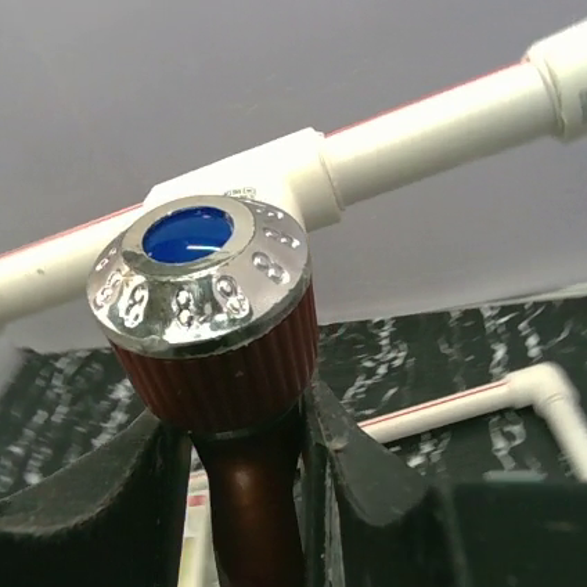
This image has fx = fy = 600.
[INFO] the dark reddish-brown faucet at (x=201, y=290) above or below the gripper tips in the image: above
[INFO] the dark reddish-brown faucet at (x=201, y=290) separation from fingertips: 6 centimetres
